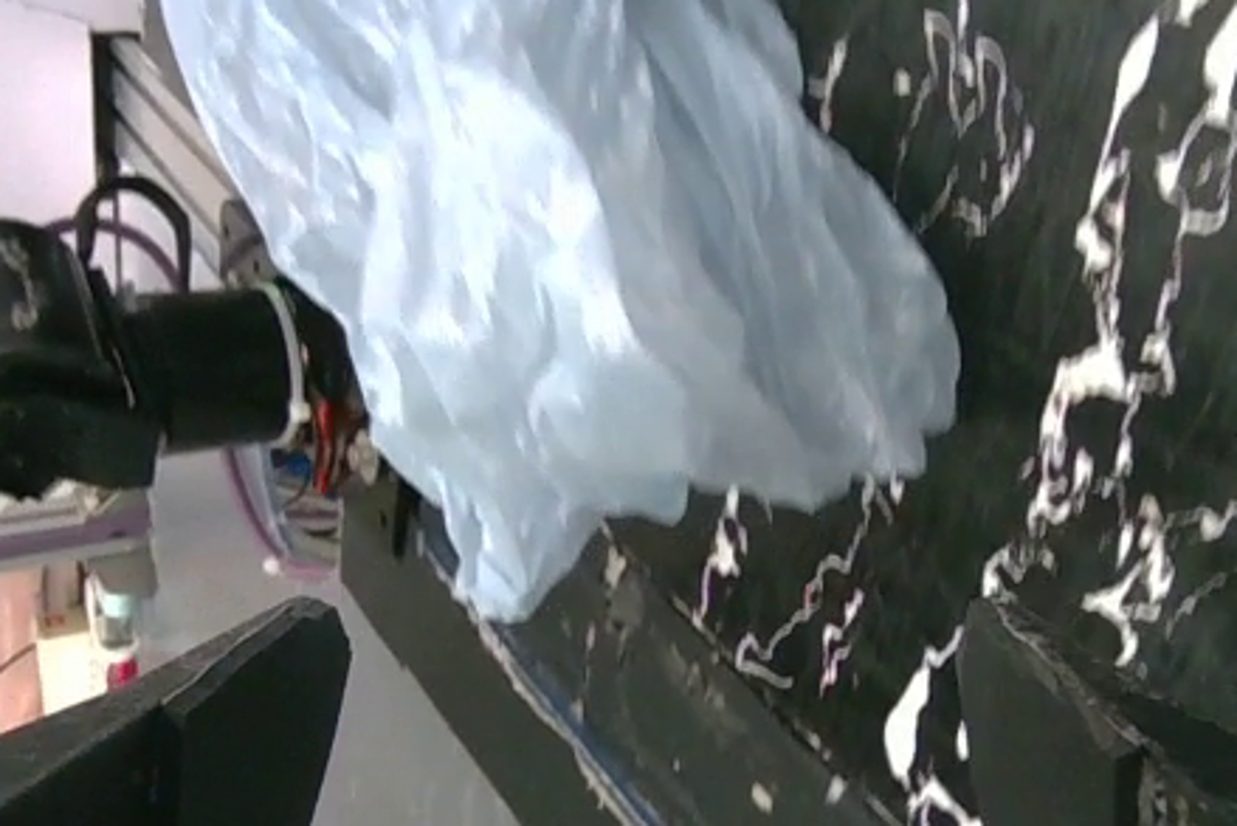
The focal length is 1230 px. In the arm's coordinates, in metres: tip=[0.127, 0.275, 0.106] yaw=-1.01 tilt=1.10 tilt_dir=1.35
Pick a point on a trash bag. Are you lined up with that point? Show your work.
Trash bag: at (626, 280)
Where the gripper would land if it went straight down: (1110, 522)
Gap right in the picture ≈ -0.020 m
Gap up in the picture ≈ 0.041 m
Picture right, in the arm's axes = (cos(yaw), sin(yaw)) = (cos(-1.01), sin(-1.01)) = (0.532, -0.847)
Picture up, in the arm's axes = (-sin(yaw), cos(yaw)) = (0.847, 0.532)
Move = gap right * picture right + gap up * picture up = -0.020 * (0.532, -0.847) + 0.041 * (0.847, 0.532) = (0.024, 0.039) m
New position = tip + move = (0.127, 0.275) + (0.024, 0.039) = (0.151, 0.314) m
Distance to move = sqrt(0.024^2 + 0.039^2) = 0.046 m
Lined up (within 0.02 m)? 0.046 >= 0.02, so no
